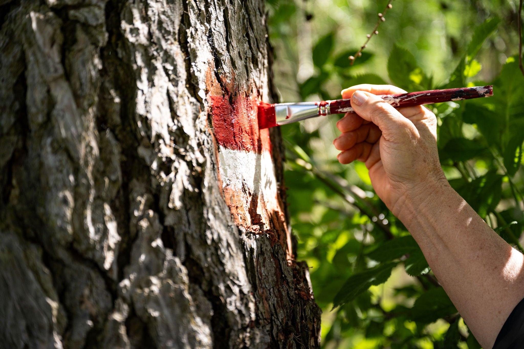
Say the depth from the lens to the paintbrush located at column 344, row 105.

~19 inches

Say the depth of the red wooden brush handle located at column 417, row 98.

~19 inches

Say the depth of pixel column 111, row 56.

~13 inches

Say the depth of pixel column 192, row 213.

~14 inches

